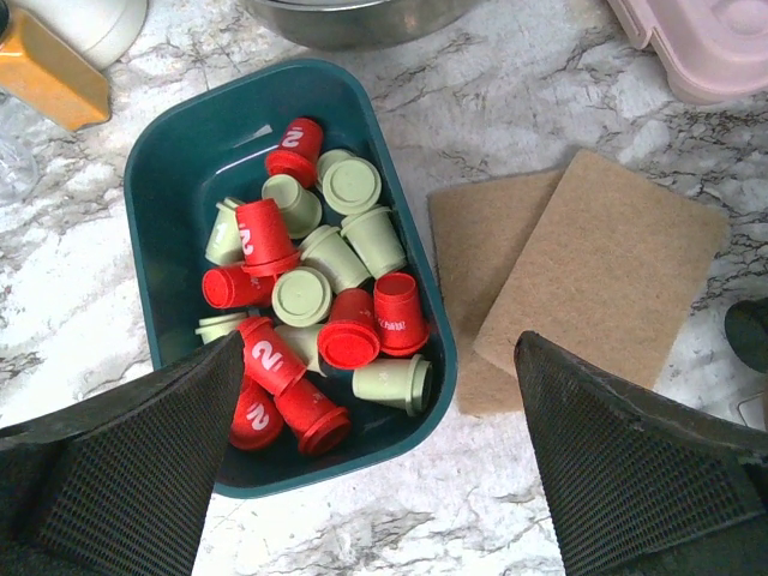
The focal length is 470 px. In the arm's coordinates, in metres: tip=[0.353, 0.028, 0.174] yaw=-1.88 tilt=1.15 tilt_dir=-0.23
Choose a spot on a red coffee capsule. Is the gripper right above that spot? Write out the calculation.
Red coffee capsule: pixel (401, 324)
Spot straight below the gripper: (417, 380)
Gap right in the picture ~ -0.008 m
Gap up in the picture ~ 0.031 m
Picture right, in the arm's axes = (cos(yaw), sin(yaw)) = (cos(-1.88), sin(-1.88)) = (-0.304, -0.953)
Picture up, in the arm's axes = (-sin(yaw), cos(yaw)) = (0.953, -0.304)
Move = gap right * picture right + gap up * picture up = -0.008 * (-0.304, -0.953) + 0.031 * (0.953, -0.304) = (0.032, -0.002) m
New position = tip + move = (0.353, 0.028) + (0.032, -0.002) = (0.385, 0.026) m
Length of the move = sqrt(0.032**2 + (-0.002)**2) = 0.032 m
Lined up (within 0.02 m)? 0.032 >= 0.02, so no
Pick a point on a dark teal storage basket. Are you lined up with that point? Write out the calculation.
Dark teal storage basket: pixel (198, 156)
Spot straight below the gripper: (417, 380)
Gap right in the picture ~ -0.153 m
Gap up in the picture ~ 0.159 m
Picture right, in the arm's axes = (cos(yaw), sin(yaw)) = (cos(-1.88), sin(-1.88)) = (-0.304, -0.953)
Picture up, in the arm's axes = (-sin(yaw), cos(yaw)) = (0.953, -0.304)
Move = gap right * picture right + gap up * picture up = -0.153 * (-0.304, -0.953) + 0.159 * (0.953, -0.304) = (0.198, 0.097) m
New position = tip + move = (0.353, 0.028) + (0.198, 0.097) = (0.551, 0.125) m
Length of the move = sqrt(0.198**2 + 0.097**2) = 0.220 m
Lined up (within 0.02 m)? 0.220 >= 0.02, so no
